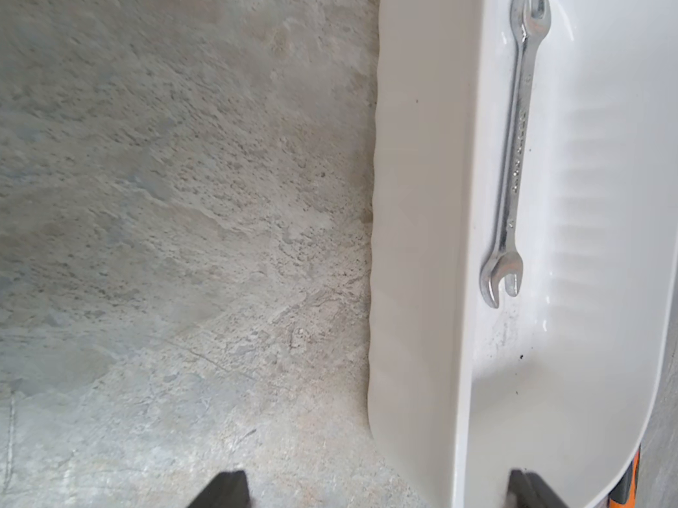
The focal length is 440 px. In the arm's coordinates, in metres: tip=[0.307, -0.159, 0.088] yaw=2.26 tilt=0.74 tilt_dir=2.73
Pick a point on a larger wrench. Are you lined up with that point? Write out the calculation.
Larger wrench: at (529, 14)
Spot straight below the gripper: (247, 361)
Error right in the image ≈ 0.138 m
Error up in the image ≈ 0.128 m
Image right, in the arm's axes = (cos(yaw), sin(yaw)) = (cos(2.26), sin(2.26)) = (-0.636, 0.772)
Image up, in the arm's axes = (-sin(yaw), cos(yaw)) = (-0.772, -0.636)
Move = error right × image right + error up × image up = 0.138 × (-0.636, 0.772) + 0.128 × (-0.772, -0.636) = (-0.187, 0.025) m
Goal = tip + move = (0.307, -0.159) + (-0.187, 0.025) = (0.120, -0.134) m
Length of the move = √((-0.187)² + 0.025²) = 0.189 m
Lined up (within 0.02 m)? 0.189 ≥ 0.02, so no
